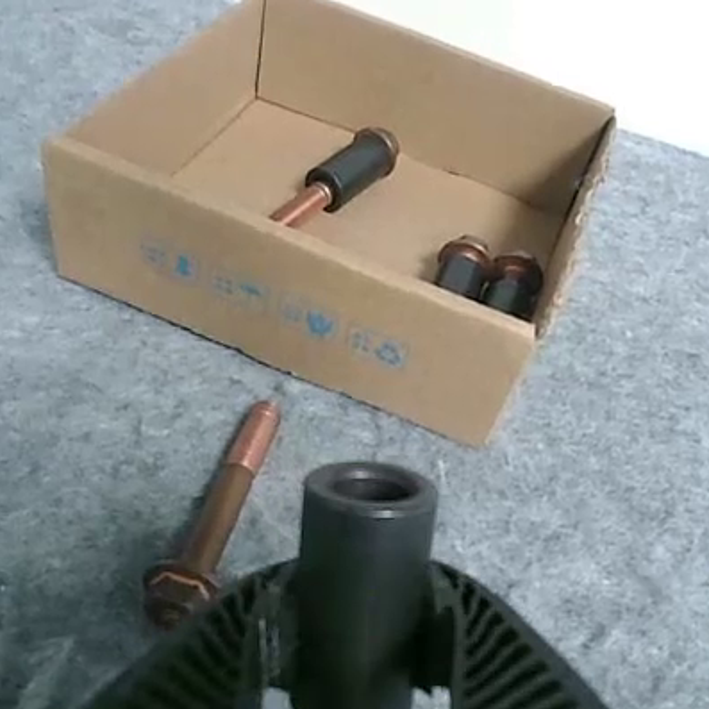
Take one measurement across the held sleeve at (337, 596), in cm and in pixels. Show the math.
Real size ≈ 2.0 cm
Opposite edges: (287, 589), (422, 608)
Size in the image = √((422 − 287)² + (608 − 589)²) = 136 px
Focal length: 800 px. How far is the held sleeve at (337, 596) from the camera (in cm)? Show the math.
Distance from the camera = focal length × real size / size in the image = 800 × 2.0 / 136 = 11.8 cm
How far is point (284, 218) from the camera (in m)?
0.294
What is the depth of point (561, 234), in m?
0.315
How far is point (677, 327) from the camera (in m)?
0.317
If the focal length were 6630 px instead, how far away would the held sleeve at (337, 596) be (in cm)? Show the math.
Distance from the camera = focal length × real size / size in the image = 6630 × 2.0 / 136 = 97.5 cm
